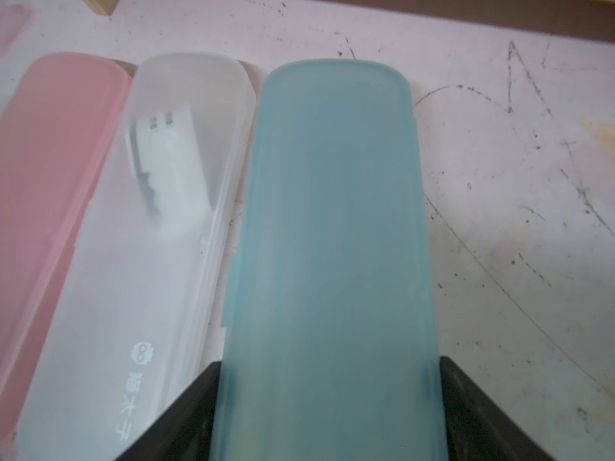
Along the viewing direction, how far away is the blue case at [332, 223]?
Approx. 10.2 cm
If you stretched a string from the blue case at [332, 223] straight to pixel [92, 291], how long would it be?
Approx. 13.8 cm
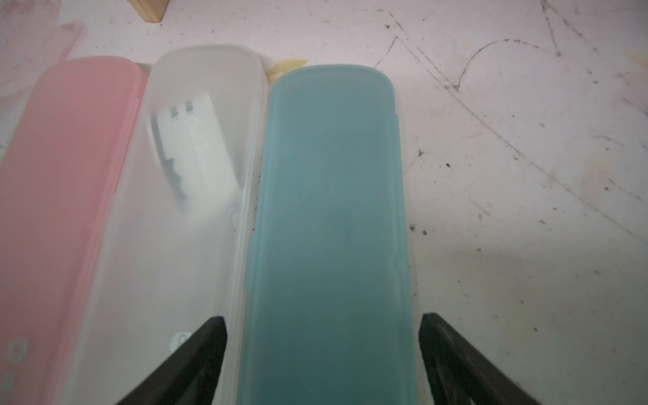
Along the viewing direction, how far away is pixel [533, 161]?
Approx. 13.1 cm
If you stretched a string from pixel [561, 268] straight to the light blue case at [329, 196], how long would it be?
Approx. 12.3 cm
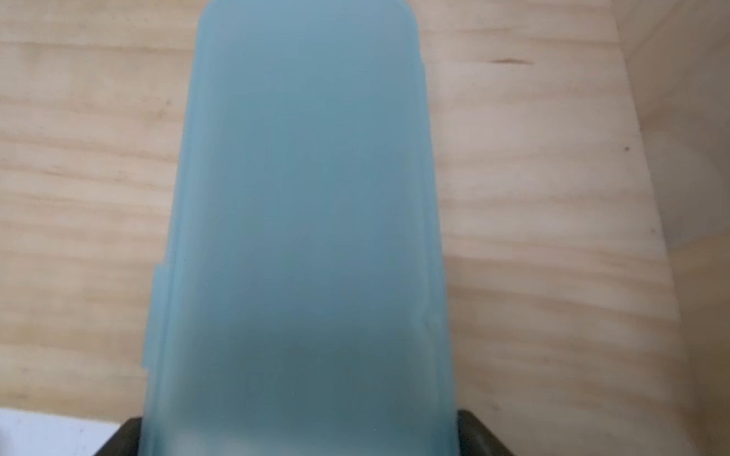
Along the viewing direction, how far away is the light blue case at [302, 212]?
Approx. 10.0 cm
If you stretched a string from the light blue case at [302, 212] straight to pixel [722, 29], how long would it be?
Approx. 12.4 cm
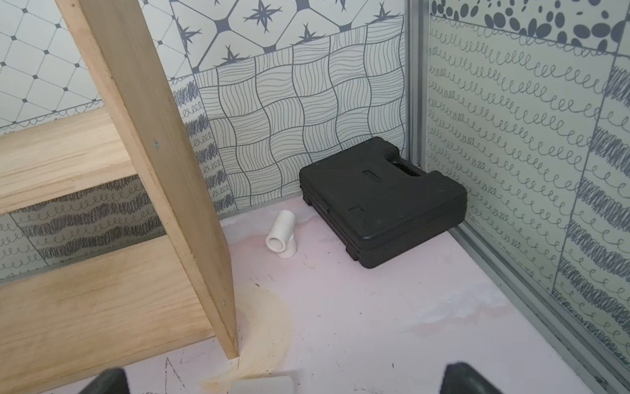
Along the viewing direction, how far away is the small white tube at [281, 235]?
Approx. 52.3 cm
If you stretched a string from the black toolbox at [383, 204] straight to the small white tube at [281, 235], how long would it be?
Approx. 16.2 cm
